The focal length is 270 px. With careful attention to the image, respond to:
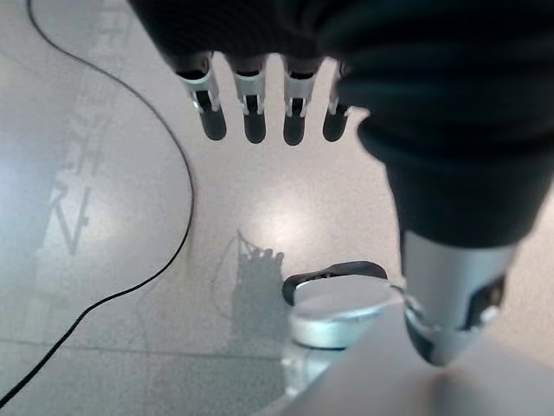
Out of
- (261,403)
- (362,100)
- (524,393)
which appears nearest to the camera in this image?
(362,100)

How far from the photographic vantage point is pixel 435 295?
83 millimetres

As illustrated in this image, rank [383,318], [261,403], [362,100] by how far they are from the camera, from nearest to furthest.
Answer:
[362,100]
[383,318]
[261,403]

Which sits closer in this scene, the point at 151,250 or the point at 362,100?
the point at 362,100

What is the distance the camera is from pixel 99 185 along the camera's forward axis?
554 millimetres

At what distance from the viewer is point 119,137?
58.1cm

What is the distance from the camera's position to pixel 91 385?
466 millimetres

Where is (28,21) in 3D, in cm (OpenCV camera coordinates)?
(-63.8, -50.8, 65.3)

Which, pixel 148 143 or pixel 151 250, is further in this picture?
pixel 148 143

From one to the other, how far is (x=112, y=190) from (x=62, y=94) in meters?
0.273

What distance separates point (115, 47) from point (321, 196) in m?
0.605

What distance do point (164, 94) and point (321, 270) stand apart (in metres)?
0.522

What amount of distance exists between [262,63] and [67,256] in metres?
0.572

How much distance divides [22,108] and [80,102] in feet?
0.433

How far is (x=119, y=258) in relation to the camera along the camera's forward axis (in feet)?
1.702

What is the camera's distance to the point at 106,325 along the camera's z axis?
49.0cm

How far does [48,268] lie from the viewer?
51.3 cm

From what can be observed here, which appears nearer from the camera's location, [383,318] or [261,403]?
[383,318]

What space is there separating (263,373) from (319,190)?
0.365 meters

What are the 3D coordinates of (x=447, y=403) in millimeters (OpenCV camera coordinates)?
(79, 86, 129)

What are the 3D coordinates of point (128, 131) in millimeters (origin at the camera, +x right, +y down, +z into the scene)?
(-335, -201, 585)

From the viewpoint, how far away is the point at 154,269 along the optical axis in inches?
20.27

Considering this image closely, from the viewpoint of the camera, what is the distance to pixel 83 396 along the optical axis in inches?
18.17
